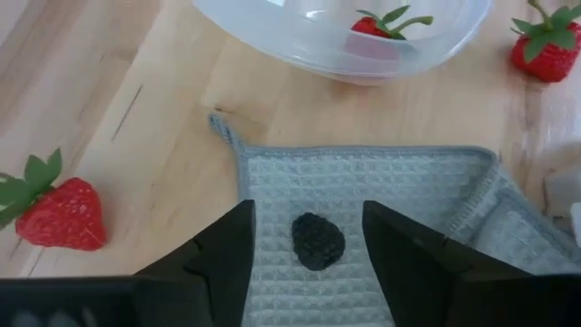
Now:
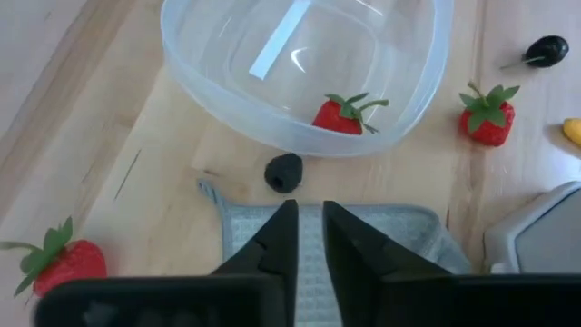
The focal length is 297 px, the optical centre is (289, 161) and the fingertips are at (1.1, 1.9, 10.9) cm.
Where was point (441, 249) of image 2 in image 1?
[501, 189]
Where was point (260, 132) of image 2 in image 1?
[289, 48]
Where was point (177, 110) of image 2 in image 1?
[184, 41]
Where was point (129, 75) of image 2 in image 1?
[129, 4]
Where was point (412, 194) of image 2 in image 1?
[458, 136]
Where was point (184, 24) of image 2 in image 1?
out of view
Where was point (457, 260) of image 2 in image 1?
[520, 202]
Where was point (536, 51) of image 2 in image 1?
out of view
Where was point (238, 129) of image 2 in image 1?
[262, 49]
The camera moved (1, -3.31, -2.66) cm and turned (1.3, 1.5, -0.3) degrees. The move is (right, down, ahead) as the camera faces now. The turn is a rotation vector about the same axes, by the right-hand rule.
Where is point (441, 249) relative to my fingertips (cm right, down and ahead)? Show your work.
Same point in image 1: (501, 189)
Lens distortion: small
With the camera's turn undone = (501, 189) rotated by (-1.3, -1.5, 0.3) degrees = (490, 196)
Parallax in y = 196 - 249 = -53 px
Pixels from centre = 196 - 161 = 35 px
Depth = (focal length * move down - pixels from centre * move ahead) / parallax = (297 * (-3.31) - 35 * (-2.66)) / (-53) = (-983.07 - (-93.1)) / (-53) = -889.97 / (-53) = 16.8 cm
Right of the camera = (x - centre x) * depth / focal length = (441 - 289) * 16.8 / 297 = 8.6 cm
Down from the camera = (y - centre y) * depth / focal length = (249 - 161) * 16.8 / 297 = 5.0 cm
From the fingertips = (right, down, depth) - fingertips = (8.6, 5.0, 16.8) - (1.1, 1.9, 10.9) = (7.5, 3.1, 5.9) cm
Between the fingers? no
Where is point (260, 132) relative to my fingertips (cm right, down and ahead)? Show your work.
Same point in image 1: (289, 48)
Lens distortion: small
With the camera's turn undone = (289, 48) rotated by (-1.3, -1.5, 0.3) degrees = (282, 56)
Parallax in y = 56 - 132 = -76 px
Pixels from centre = 56 - 161 = -105 px
Depth = (focal length * move down - pixels from centre * move ahead) / parallax = (297 * (-3.31) - (-105) * (-2.66)) / (-76) = (-983.07 - 279.3) / (-76) = -1262.37 / (-76) = 16.6 cm
Right of the camera = (x - centre x) * depth / focal length = (260 - 289) * 16.6 / 297 = -1.6 cm
Down from the camera = (y - centre y) * depth / focal length = (132 - 161) * 16.6 / 297 = -1.6 cm
From the fingertips = (right, down, depth) - fingertips = (-1.6, -1.6, 16.6) - (1.1, 1.9, 10.9) = (-2.7, -3.5, 5.7) cm
Between the fingers? no
